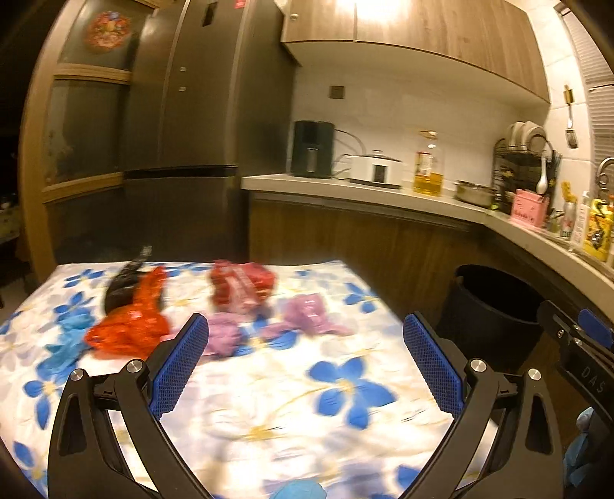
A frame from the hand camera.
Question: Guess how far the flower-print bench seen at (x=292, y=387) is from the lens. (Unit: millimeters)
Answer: 219 mm.

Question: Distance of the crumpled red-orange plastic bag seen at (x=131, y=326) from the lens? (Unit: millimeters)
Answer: 202 mm.

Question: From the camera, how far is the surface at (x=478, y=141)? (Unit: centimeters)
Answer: 106 cm.

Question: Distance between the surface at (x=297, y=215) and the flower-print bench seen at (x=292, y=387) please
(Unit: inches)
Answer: 30 in.

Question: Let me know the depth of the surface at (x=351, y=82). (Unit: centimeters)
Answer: 115 cm.

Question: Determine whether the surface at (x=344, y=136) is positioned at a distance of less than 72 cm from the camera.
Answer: No.

